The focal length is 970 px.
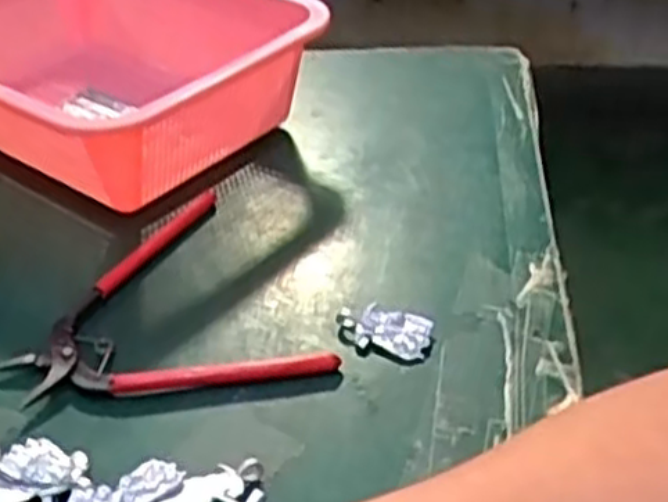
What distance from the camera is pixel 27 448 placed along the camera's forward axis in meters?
0.381

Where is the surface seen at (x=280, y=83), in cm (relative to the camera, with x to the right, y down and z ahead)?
(-3.2, -9.9, 57.5)

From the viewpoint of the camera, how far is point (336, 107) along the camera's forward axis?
637 mm

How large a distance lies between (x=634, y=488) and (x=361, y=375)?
0.161 m

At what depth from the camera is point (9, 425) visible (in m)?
0.407

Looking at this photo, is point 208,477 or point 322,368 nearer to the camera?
point 208,477

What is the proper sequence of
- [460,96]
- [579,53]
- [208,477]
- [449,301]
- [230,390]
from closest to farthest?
1. [208,477]
2. [230,390]
3. [449,301]
4. [460,96]
5. [579,53]

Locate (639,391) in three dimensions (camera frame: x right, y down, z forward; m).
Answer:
(0.099, 0.046, 0.325)

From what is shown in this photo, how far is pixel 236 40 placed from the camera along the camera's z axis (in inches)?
24.92

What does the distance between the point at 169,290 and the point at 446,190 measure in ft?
0.550

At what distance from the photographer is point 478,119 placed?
60.3 centimetres

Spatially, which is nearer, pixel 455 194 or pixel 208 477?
pixel 208 477

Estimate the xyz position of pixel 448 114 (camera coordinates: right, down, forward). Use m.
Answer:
(0.070, -0.084, 0.609)

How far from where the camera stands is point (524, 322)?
1.488ft

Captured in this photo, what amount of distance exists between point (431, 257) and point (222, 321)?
11.4cm

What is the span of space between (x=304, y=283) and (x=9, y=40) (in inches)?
14.00

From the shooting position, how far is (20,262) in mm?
504

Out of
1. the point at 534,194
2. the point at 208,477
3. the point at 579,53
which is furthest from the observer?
the point at 579,53

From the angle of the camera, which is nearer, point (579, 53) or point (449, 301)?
point (449, 301)

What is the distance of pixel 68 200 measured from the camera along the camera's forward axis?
54.3cm

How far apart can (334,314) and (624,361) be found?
138.9cm

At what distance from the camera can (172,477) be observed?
1.213ft

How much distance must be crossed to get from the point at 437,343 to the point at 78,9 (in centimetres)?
39.3
